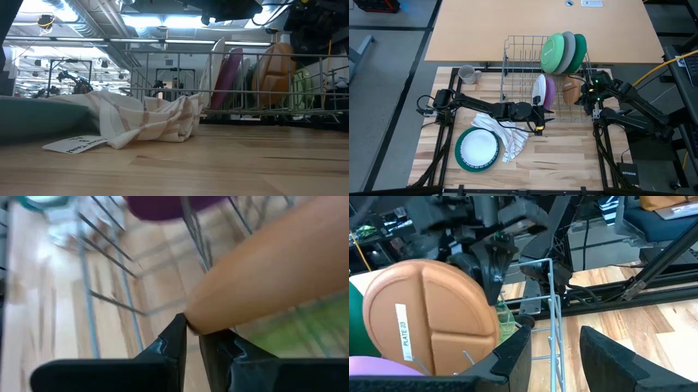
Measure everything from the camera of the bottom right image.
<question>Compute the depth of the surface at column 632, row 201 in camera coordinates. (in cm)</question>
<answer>roughly 131.4 centimetres</answer>
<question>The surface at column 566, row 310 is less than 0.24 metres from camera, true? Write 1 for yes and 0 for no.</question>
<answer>0</answer>
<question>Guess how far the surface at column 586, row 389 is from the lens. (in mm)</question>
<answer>roughly 317 millimetres</answer>
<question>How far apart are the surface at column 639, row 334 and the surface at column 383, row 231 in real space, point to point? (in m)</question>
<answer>roughly 1.912 metres</answer>
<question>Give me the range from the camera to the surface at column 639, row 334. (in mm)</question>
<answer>roughly 373 millimetres</answer>
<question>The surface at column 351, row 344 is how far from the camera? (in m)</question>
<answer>roughly 0.309 metres</answer>
